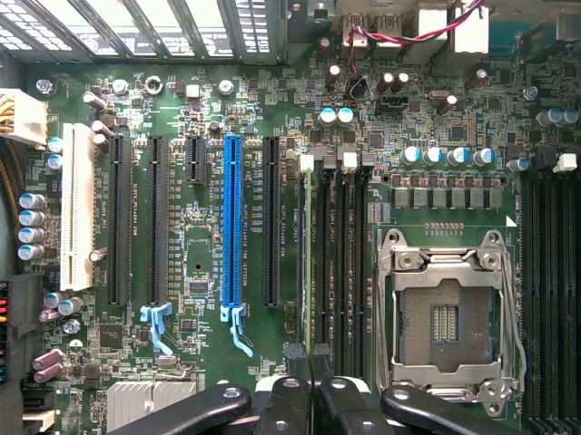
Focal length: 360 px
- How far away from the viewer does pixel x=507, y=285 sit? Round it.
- 20 cm
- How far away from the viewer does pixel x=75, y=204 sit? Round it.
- 18 cm
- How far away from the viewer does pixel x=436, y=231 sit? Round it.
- 20 cm
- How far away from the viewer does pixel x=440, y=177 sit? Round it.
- 20 cm
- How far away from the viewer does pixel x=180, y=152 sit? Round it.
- 20 cm
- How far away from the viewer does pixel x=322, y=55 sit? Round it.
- 20 cm
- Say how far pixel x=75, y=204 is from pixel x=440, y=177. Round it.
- 20 cm
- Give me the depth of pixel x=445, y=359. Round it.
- 20 cm
